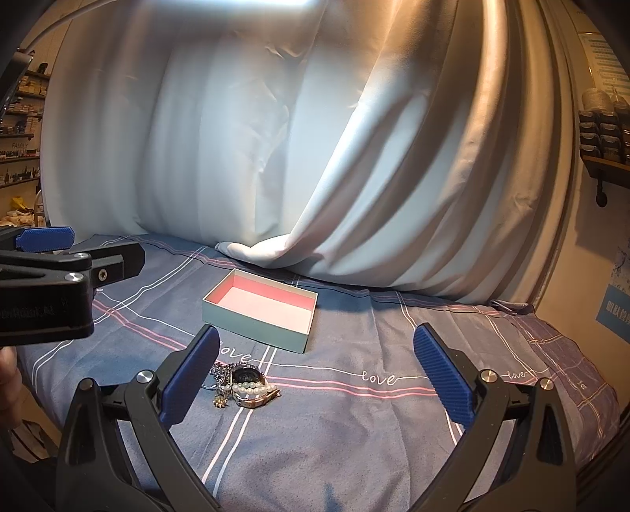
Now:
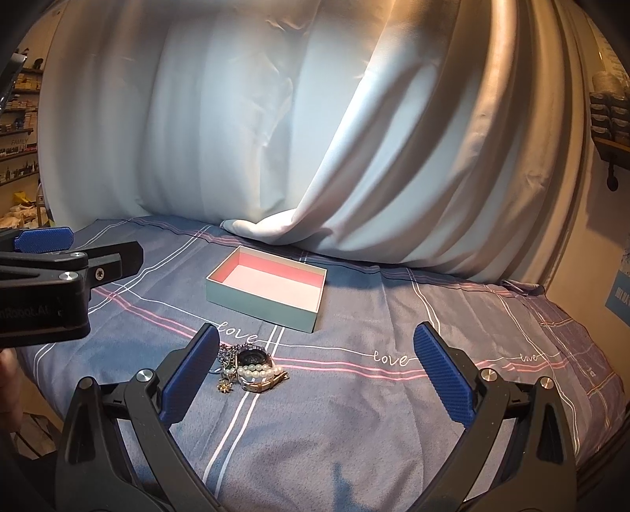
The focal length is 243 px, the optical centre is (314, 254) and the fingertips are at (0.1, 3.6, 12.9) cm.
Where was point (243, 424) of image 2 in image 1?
[238, 436]
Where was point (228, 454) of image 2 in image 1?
[224, 463]
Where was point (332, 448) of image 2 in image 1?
[322, 459]
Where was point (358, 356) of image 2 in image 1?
[347, 375]
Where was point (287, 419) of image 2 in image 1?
[279, 433]
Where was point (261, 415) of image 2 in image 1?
[255, 429]
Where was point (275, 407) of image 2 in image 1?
[268, 421]
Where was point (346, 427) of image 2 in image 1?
[336, 441]
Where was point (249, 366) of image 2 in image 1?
[243, 383]
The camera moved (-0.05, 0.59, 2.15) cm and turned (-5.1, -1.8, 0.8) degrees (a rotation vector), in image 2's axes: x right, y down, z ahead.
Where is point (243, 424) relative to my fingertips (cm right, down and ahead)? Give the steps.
Match in image 1: (238, 436)
Lens distortion: too large to triangulate
Depth ≈ 20.7 cm
Right of the camera ≈ -7.7 cm
Down from the camera ≈ 18.4 cm
Offset = (right, down, depth) − fingertips = (-7.7, 18.4, 20.7) − (0.1, 3.6, 12.9) = (-7.8, 14.8, 7.8) cm
If I closed now, would that point be between the fingertips? no
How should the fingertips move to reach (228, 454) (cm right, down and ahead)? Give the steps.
Match in image 1: (224, 463)
Lens distortion: too large to triangulate
Depth ≈ 16.7 cm
Right of the camera ≈ -8.4 cm
Down from the camera ≈ 19.7 cm
Offset = (right, down, depth) − fingertips = (-8.4, 19.7, 16.7) − (0.1, 3.6, 12.9) = (-8.5, 16.1, 3.8) cm
If I closed now, would that point be between the fingertips? no
